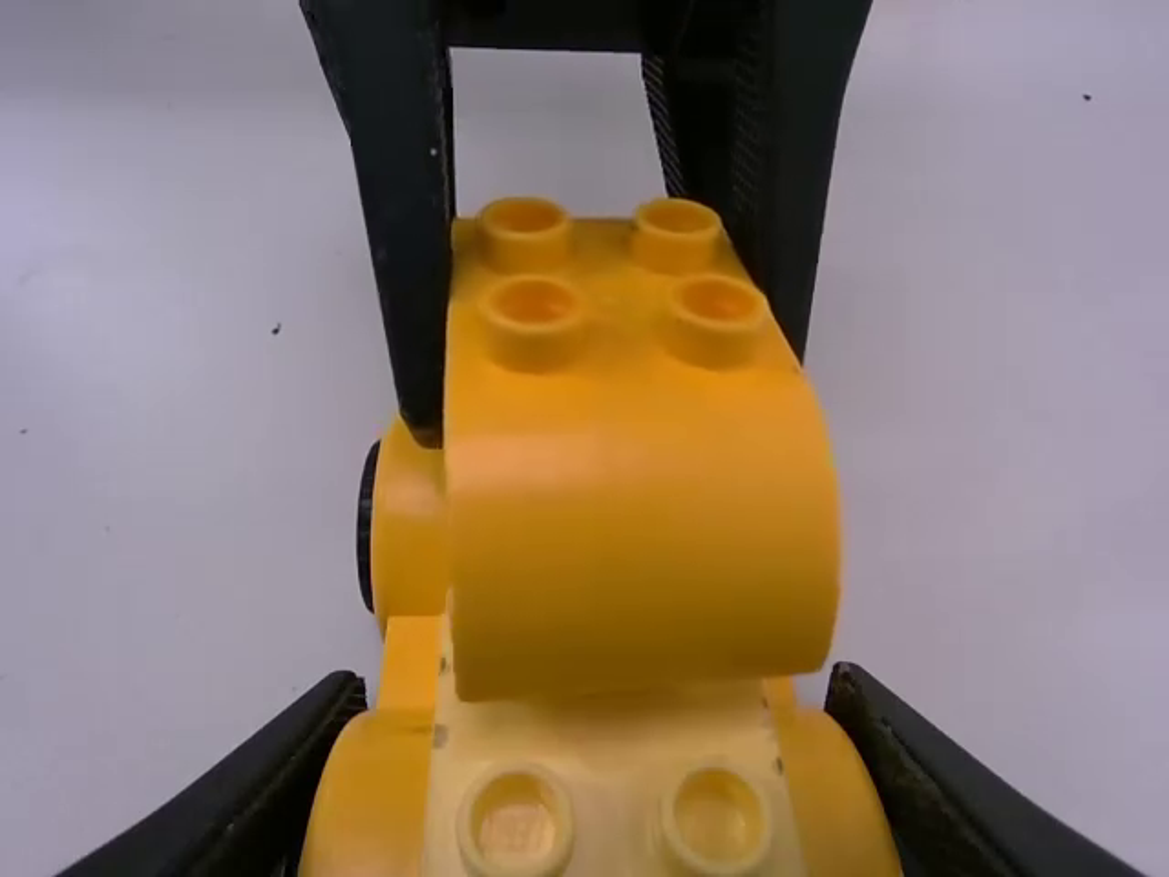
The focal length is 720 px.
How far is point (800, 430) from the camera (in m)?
0.061
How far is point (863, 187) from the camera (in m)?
0.209
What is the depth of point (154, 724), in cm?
10.1
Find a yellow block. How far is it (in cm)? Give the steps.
Position in the image: (643, 492)
Opposite edges: (445, 452), (825, 433)
Apparent span = √((825 − 445)² + (452 − 433)²) = 380 px
Actual span ≈ 3.2 cm
Depth = focal length × actual span ÷ apparent span = 720 × 3.2 ÷ 380 = 6.1 cm
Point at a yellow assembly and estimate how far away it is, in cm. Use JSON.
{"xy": [607, 570], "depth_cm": 5.7}
